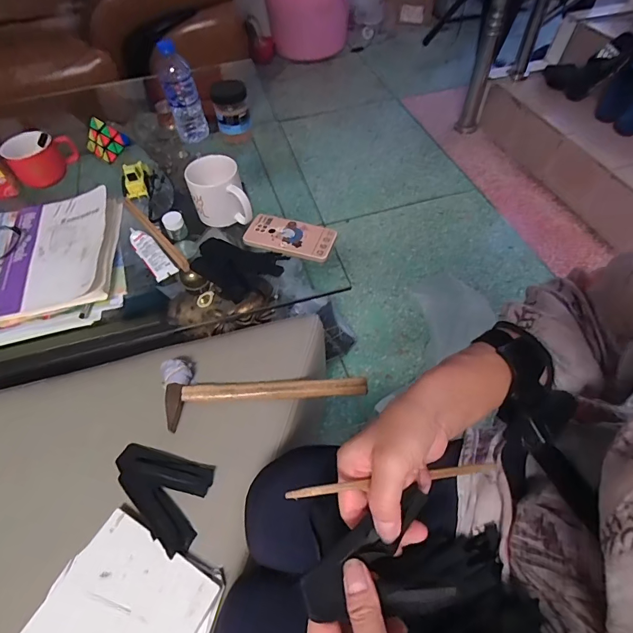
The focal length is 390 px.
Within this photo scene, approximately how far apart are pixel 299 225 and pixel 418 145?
46.95 inches

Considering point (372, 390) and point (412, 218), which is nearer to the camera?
point (372, 390)

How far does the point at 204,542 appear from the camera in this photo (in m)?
0.47

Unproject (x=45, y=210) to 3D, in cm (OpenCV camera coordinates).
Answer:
(-50.0, -19.5, 72.7)

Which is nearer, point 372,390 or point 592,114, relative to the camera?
point 372,390

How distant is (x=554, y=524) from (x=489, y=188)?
4.618 ft

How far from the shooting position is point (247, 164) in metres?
1.39

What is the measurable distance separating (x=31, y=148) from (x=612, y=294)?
3.148 feet

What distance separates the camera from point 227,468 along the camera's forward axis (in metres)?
0.52

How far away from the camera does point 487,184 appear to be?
4.966 ft

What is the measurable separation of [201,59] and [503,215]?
4.467 ft

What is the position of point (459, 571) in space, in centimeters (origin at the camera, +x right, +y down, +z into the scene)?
(13.1, 23.3, 36.0)

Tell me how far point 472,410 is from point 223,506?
340mm

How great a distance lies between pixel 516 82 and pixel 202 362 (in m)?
1.69

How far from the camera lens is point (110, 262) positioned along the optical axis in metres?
0.65

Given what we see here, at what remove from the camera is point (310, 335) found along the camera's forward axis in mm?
674

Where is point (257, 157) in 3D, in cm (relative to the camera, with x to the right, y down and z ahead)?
(-21.6, -58.0, 144.2)

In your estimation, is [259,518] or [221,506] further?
[221,506]

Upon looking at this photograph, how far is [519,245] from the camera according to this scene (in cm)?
126.2

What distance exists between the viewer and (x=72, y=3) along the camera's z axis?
1.51 metres

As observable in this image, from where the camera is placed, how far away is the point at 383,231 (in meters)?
1.33

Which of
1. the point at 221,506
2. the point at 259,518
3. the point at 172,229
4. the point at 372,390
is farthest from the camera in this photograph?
the point at 372,390

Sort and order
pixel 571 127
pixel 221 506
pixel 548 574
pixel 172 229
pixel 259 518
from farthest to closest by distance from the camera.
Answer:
pixel 571 127 > pixel 172 229 > pixel 221 506 > pixel 259 518 > pixel 548 574
